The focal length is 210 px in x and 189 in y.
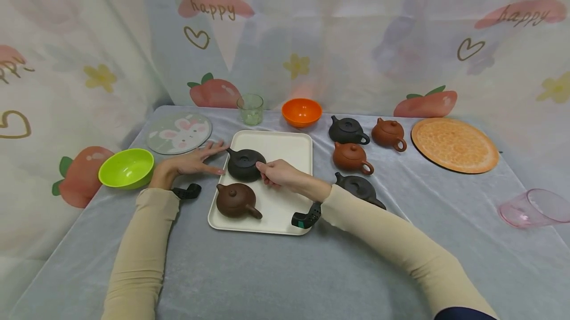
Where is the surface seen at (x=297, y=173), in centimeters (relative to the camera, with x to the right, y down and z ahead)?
(2.6, 3.0, 38.9)

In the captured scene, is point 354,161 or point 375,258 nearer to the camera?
point 375,258

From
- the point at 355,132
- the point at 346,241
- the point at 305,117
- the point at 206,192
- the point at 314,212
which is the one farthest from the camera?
the point at 305,117

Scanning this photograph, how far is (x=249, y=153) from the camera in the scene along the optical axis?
1.580ft

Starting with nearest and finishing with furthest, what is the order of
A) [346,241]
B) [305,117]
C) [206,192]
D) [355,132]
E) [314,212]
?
[314,212] → [346,241] → [206,192] → [355,132] → [305,117]

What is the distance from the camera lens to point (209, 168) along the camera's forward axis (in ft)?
1.57

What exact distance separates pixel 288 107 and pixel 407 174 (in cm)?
36.5

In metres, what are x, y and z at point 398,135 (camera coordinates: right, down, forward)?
(0.293, -0.069, 0.529)

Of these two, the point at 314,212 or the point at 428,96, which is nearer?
the point at 314,212

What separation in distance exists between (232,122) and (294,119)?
0.18 m

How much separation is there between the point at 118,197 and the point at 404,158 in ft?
2.28

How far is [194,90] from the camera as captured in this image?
0.61 m

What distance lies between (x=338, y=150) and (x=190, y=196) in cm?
36.1

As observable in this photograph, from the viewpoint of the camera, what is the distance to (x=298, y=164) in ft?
1.68

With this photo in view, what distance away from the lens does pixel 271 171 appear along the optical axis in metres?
0.41

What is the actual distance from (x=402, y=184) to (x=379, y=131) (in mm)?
163

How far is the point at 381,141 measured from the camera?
55.3 cm

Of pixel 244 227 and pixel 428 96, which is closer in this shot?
pixel 244 227

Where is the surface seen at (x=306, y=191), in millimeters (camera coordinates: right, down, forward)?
(41, 64, 375)

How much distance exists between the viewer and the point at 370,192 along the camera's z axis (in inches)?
17.06

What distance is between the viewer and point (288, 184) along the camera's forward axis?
395 mm

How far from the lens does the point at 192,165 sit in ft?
1.50

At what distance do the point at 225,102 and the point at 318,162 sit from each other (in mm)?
357
